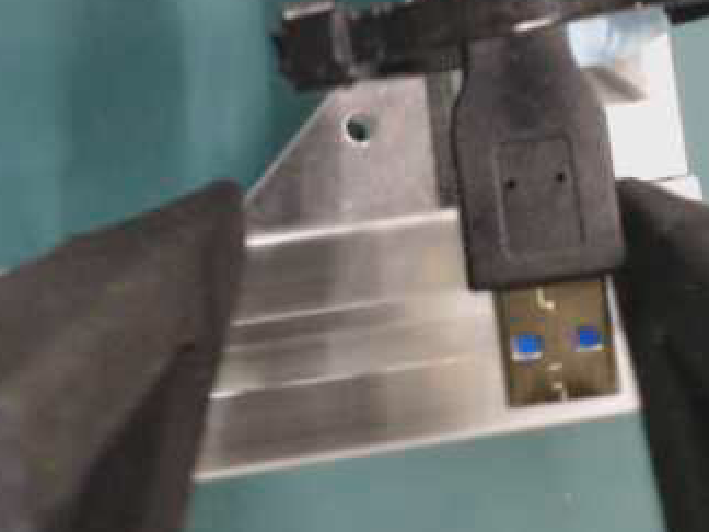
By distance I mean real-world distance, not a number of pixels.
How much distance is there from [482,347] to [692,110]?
5.7 centimetres

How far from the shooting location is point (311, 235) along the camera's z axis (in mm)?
179

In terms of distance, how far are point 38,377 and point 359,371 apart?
0.285 ft

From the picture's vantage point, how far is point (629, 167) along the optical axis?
0.593 ft

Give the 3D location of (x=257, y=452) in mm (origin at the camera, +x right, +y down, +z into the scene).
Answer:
(-12, 24, 180)

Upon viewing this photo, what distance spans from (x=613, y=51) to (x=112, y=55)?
75 mm

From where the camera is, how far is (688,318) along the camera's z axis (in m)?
0.124

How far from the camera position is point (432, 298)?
18.2cm

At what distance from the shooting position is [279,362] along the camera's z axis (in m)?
0.180

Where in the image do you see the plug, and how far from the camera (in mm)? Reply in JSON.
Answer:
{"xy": [539, 202], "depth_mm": 138}

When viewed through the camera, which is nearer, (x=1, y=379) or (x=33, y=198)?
(x=1, y=379)

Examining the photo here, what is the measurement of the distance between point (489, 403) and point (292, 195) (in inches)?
1.47

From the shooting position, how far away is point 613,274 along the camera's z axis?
145 mm

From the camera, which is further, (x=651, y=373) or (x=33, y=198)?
(x=33, y=198)

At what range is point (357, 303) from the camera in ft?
0.592

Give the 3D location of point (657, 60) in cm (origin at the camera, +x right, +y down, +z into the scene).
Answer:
(3.9, -2.6, 17.8)

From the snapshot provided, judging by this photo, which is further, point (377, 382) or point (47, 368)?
point (377, 382)

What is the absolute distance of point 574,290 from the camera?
5.59 inches
